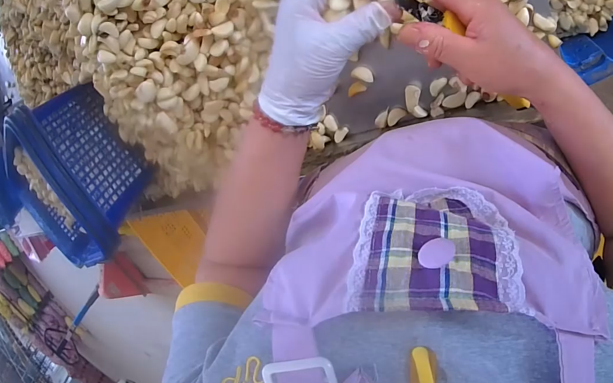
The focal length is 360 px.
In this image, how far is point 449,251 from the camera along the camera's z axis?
0.166m

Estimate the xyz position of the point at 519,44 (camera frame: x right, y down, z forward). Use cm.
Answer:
(13.9, -9.7, 19.3)

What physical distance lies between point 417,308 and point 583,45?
0.451m

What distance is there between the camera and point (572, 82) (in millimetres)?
197

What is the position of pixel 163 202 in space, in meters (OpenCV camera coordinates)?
(-0.263, 0.028, 0.620)

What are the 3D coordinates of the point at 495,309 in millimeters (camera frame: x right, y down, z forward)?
(81, 57, 141)

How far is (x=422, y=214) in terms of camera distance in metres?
0.204

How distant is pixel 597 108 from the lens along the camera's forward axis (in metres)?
0.199

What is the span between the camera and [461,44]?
8.16 inches

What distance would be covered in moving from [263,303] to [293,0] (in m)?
0.205

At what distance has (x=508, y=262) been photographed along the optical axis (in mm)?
166

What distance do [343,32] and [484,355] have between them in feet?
0.705

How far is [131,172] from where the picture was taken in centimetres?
48.1

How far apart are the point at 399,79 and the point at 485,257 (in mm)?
279

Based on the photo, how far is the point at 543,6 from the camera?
10.63 inches

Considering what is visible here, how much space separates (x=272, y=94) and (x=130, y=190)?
0.319 meters

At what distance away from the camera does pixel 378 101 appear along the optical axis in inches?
16.27
